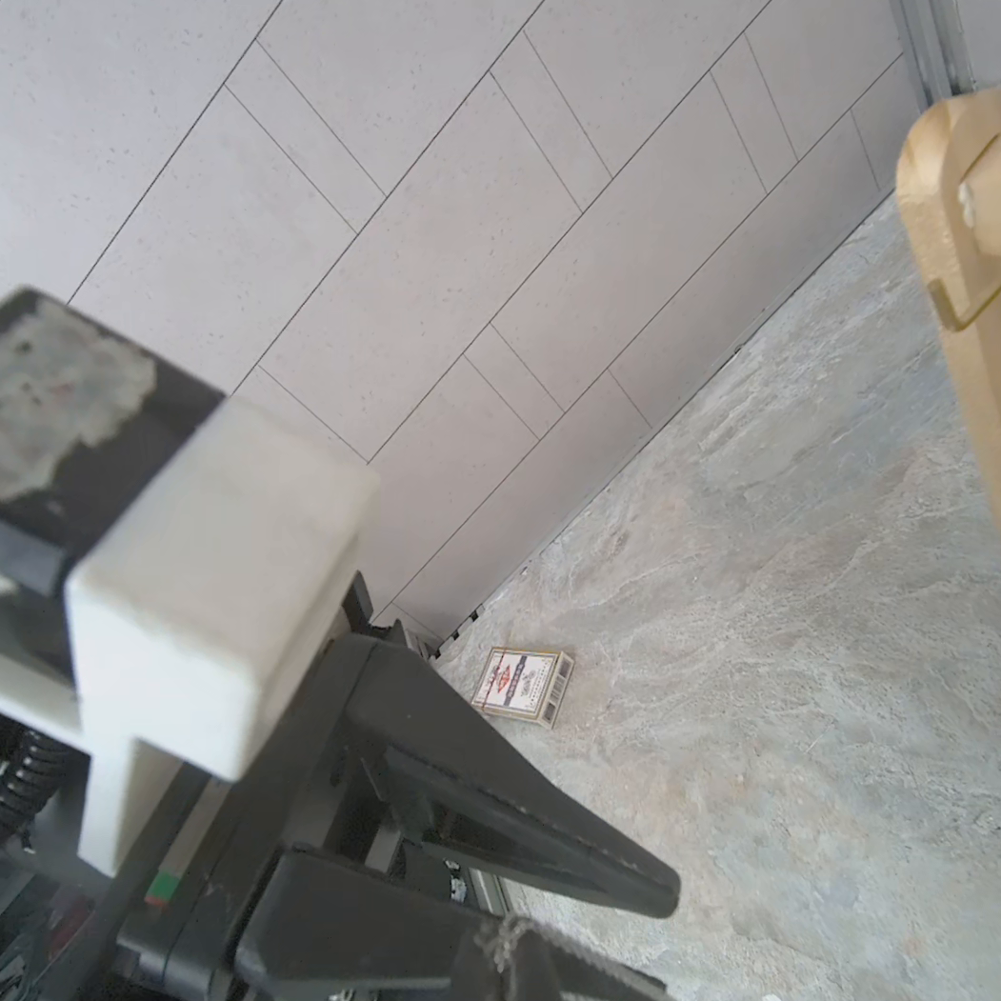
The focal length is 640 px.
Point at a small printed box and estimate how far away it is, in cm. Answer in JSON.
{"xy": [522, 681], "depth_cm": 57.1}
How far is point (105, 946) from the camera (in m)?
0.119
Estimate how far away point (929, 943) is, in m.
0.307
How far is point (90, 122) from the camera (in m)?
0.471
